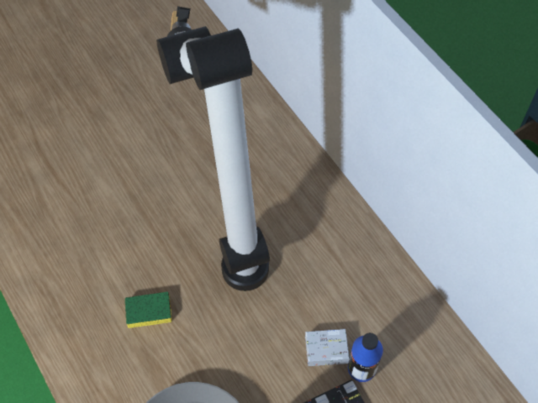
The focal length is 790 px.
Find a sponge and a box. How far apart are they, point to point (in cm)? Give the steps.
Sponge: pixel (148, 310), depth ≈ 166.2 cm
Box: pixel (326, 348), depth ≈ 161.6 cm
Offset across the image ≈ 37.7 cm
Depth offset = 166.2 - 161.6 = 4.6 cm
Distance = sqrt(offset across the image^2 + depth offset^2) = sqrt(37.7^2 + 4.6^2) = 38.0 cm
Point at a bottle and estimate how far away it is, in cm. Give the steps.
Pixel: (365, 358)
Edges: (350, 353), (379, 360)
Apparent size = sqrt((379 - 350)^2 + (360 - 353)^2) = 30 px
Actual size ≈ 5.6 cm
Depth = focal length * actual size / apparent size = 790 * 5.6 / 30 = 147.5 cm
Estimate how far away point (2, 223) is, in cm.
180.1
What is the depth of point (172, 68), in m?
1.307
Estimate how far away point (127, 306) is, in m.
1.666
